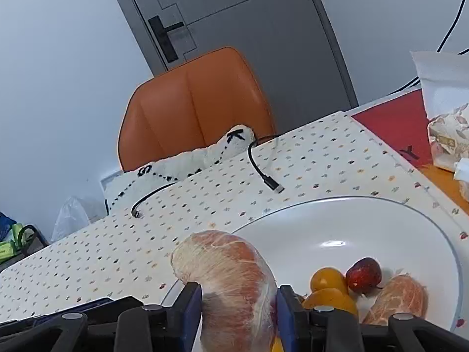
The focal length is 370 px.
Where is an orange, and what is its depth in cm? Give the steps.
Position in the image: (328, 277)
Edges: (311, 278), (345, 281)
Size in the image = sqrt((345 - 311)**2 + (281 - 278)**2) = 34 px
Real size ~ 2.3 cm
Distance from the camera = focal length * real size / size in the image = 370 * 2.3 / 34 = 25.0 cm
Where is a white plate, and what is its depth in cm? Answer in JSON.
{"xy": [300, 239], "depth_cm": 29.8}
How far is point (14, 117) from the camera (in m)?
1.632
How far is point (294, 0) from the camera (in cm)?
158.6
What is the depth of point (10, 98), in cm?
158.8
